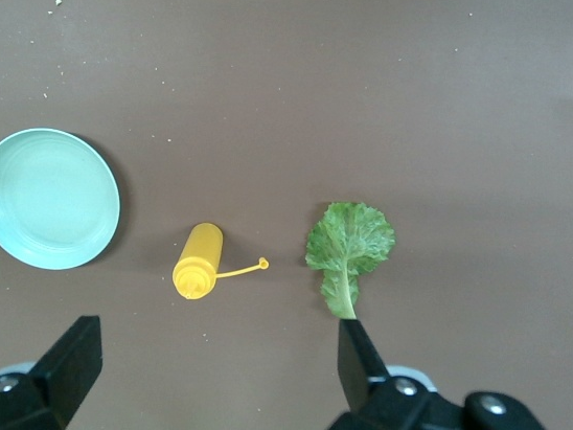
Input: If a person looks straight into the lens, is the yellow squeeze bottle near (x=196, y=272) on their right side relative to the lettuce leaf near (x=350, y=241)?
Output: yes
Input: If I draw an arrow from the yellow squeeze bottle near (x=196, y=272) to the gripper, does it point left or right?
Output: right
